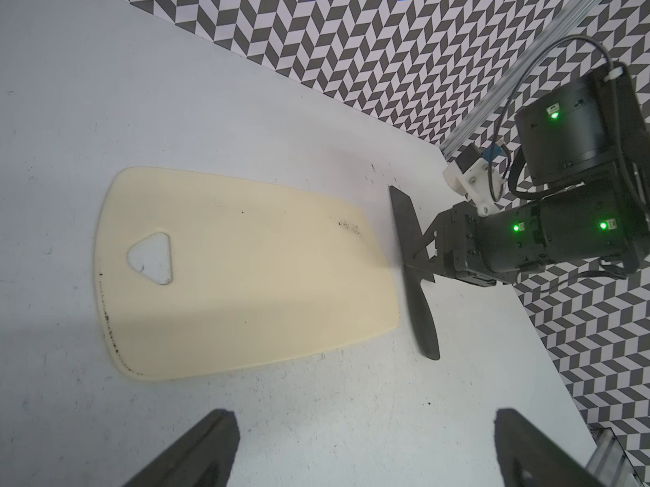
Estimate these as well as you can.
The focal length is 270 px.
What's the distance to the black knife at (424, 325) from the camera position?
about 37.3 centimeters
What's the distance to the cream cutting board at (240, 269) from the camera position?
about 27.5 centimeters
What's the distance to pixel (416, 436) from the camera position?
about 28.8 centimeters
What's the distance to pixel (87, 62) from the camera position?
about 30.9 centimeters
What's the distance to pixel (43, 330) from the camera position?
about 18.3 centimeters
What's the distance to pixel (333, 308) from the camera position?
about 31.0 centimeters
